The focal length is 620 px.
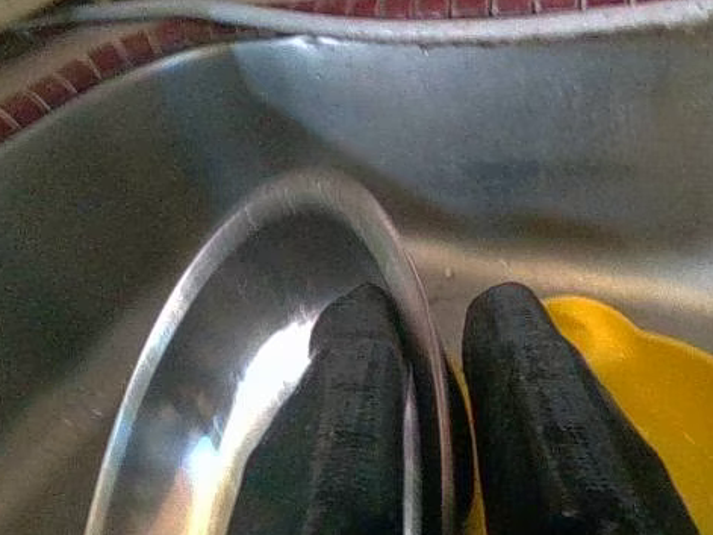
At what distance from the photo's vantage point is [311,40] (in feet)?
0.981

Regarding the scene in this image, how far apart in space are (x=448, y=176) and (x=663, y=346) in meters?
0.134

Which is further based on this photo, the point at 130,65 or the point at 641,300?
the point at 130,65

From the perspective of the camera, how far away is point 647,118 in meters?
0.235

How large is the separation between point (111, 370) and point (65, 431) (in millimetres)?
40

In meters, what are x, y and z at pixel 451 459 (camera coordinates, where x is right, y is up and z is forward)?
(0.012, -0.024, 0.077)

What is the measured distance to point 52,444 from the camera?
33.5 cm

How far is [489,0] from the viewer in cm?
25.5

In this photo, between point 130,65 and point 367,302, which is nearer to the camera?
point 367,302

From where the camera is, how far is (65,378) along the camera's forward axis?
1.159 feet

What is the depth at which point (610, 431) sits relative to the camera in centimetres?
6.2

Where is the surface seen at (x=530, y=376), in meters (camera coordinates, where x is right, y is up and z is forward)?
(0.020, -0.013, 0.070)

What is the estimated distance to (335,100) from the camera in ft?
1.039

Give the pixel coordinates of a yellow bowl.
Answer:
[695,446]

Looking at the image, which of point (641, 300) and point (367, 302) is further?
point (641, 300)

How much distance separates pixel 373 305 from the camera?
0.294 feet

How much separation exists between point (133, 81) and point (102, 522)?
0.245 metres

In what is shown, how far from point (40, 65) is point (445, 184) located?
238mm
